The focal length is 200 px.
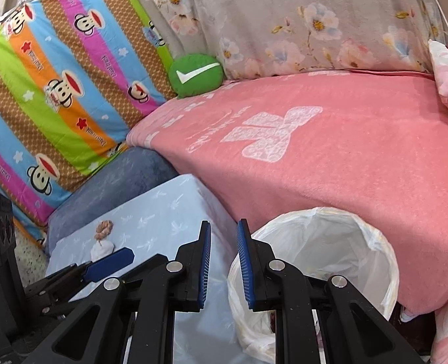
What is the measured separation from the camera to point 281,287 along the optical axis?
70 millimetres

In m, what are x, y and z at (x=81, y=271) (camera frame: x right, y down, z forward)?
(-0.131, 0.083, 0.141)

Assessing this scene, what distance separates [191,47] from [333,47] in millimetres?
893

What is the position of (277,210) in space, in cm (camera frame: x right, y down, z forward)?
(11.2, 6.1, 41.9)

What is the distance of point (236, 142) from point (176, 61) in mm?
1005

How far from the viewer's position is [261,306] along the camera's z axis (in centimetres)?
6.8

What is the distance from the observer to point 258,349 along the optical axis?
179 mm

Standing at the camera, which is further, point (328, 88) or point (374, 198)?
point (328, 88)

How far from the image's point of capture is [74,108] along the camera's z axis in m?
0.802

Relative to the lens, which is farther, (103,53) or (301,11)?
(103,53)

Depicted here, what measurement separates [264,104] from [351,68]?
446 mm

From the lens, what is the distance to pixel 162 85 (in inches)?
45.97

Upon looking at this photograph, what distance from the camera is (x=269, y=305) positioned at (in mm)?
68

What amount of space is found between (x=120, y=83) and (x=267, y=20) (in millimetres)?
846

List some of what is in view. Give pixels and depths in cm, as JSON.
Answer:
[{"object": "bin", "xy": [381, 254], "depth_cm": 21.3}]

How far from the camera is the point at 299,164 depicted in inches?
14.89

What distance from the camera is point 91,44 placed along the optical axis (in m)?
0.739
